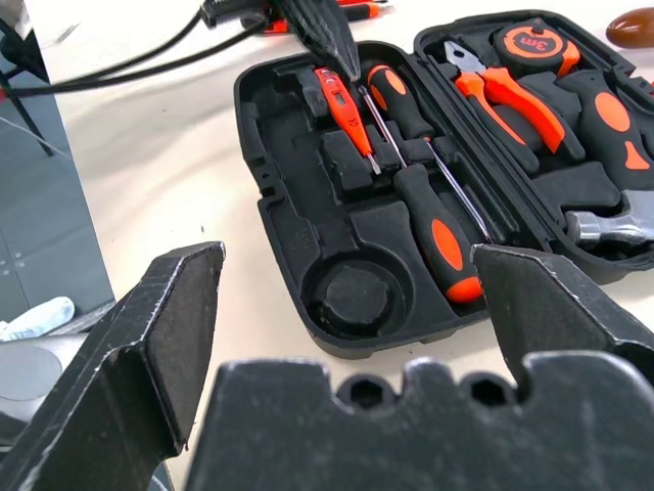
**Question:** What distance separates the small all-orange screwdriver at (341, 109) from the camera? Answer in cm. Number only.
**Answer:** 28.8

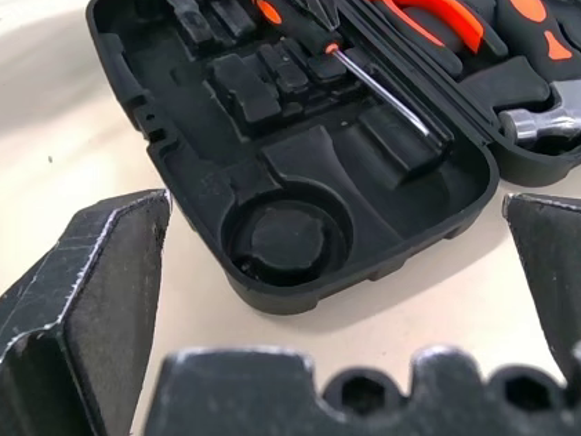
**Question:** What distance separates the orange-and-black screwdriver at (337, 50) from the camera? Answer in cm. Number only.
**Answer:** 30.3

